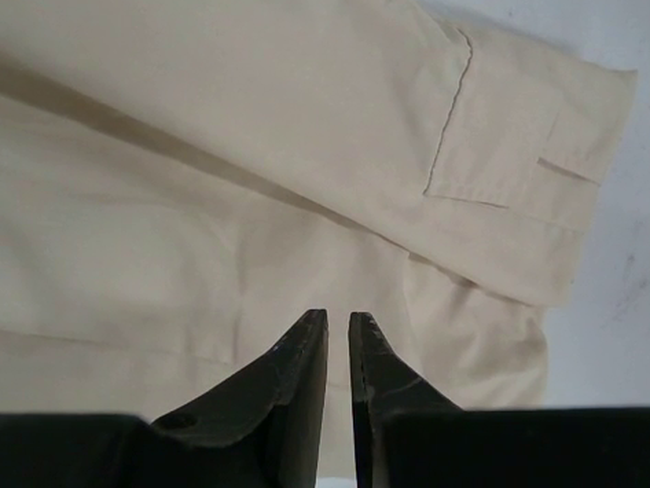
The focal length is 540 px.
<question>Point to a flap pocket, then give the depth in cm.</question>
<answer>(514, 154), 28 cm</answer>
